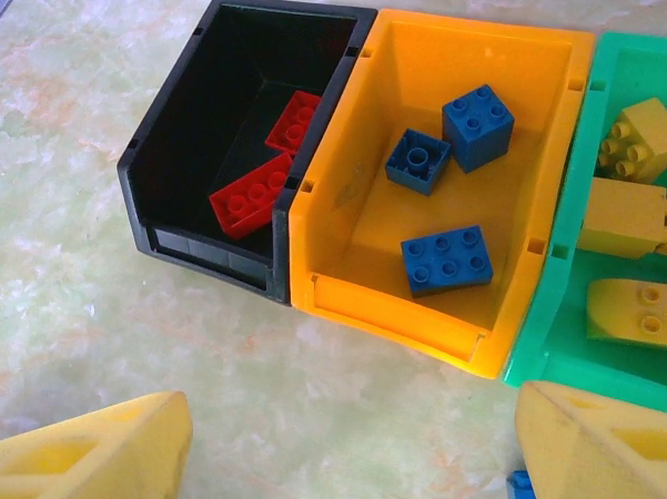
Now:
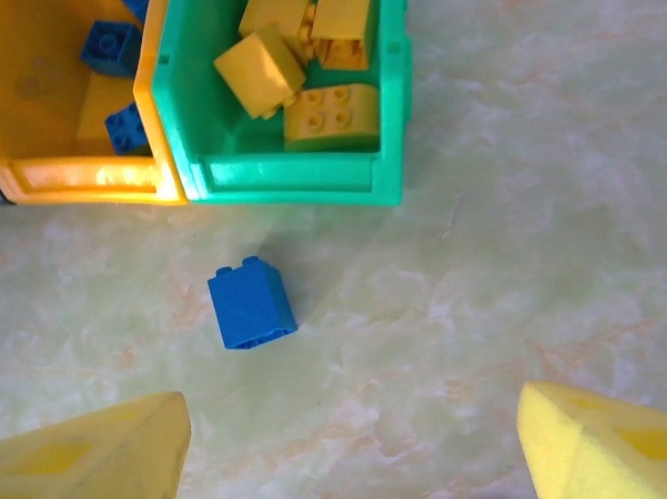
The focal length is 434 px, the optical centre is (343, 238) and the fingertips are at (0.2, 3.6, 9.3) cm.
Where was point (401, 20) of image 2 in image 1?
out of view
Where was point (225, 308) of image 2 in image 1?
out of view
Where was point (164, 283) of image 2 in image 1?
[426, 442]
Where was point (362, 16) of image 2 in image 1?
out of view
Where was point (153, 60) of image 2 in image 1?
[544, 246]
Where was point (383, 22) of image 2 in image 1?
out of view
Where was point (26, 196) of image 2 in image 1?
[312, 309]
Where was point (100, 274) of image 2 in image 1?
[353, 403]
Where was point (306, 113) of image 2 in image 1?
[638, 310]
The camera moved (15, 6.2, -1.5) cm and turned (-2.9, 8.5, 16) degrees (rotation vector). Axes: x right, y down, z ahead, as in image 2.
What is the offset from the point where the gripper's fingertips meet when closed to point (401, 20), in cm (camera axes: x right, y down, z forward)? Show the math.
Match in image 1: out of view, so can't triangulate
Depth ~ 19.7 cm
Right of the camera = (x - centre x) * depth / focal length = (401 - 343) * 19.7 / 434 = 2.6 cm
Down from the camera = (y - centre y) * depth / focal length = (20 - 238) * 19.7 / 434 = -9.9 cm
Offset = (right, down, depth) - fingertips = (2.6, -9.9, 19.7) - (0.2, 3.6, 9.3) = (2.4, -13.5, 10.4) cm
Between the fingers? no
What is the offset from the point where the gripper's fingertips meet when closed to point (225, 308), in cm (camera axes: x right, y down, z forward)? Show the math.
Match in image 1: out of view, so can't triangulate
Depth ~ 22.5 cm
Right of the camera = (x - centre x) * depth / focal length = (225 - 343) * 22.5 / 434 = -6.1 cm
Down from the camera = (y - centre y) * depth / focal length = (308 - 238) * 22.5 / 434 = 3.6 cm
Offset = (right, down, depth) - fingertips = (-6.1, 3.6, 22.5) - (0.2, 3.6, 9.3) = (-6.3, 0.0, 13.2) cm
Between the fingers? no
